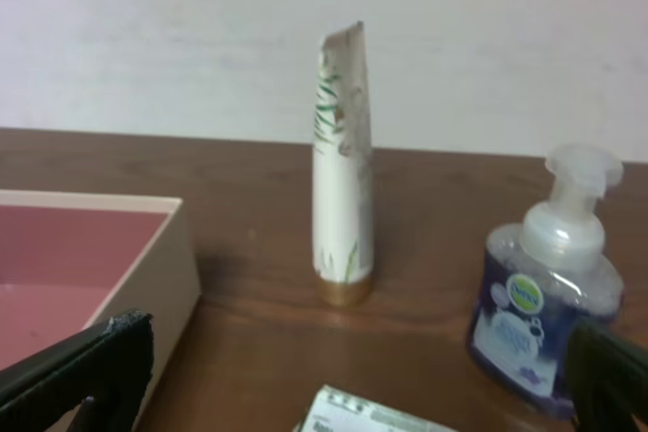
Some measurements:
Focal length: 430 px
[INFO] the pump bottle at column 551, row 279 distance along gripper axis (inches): 4.6
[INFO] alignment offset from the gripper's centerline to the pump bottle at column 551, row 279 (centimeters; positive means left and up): (-10.5, -6.5)
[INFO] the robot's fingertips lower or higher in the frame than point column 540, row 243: lower
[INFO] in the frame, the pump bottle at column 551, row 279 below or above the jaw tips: above
